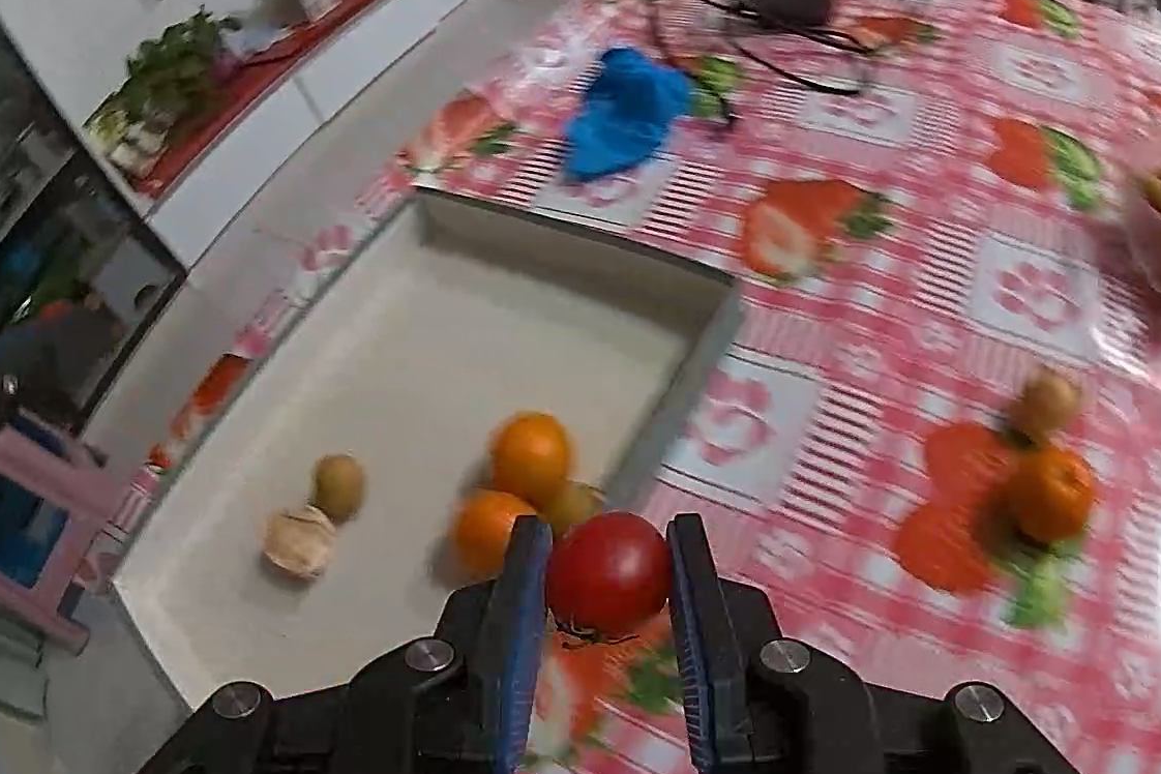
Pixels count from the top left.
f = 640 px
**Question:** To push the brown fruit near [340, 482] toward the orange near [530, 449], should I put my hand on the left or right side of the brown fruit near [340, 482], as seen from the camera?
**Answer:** Left

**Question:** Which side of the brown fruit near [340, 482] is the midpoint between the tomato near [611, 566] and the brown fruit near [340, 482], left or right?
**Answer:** Right

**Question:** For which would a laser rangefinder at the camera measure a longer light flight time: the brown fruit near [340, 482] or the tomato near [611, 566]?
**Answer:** The brown fruit

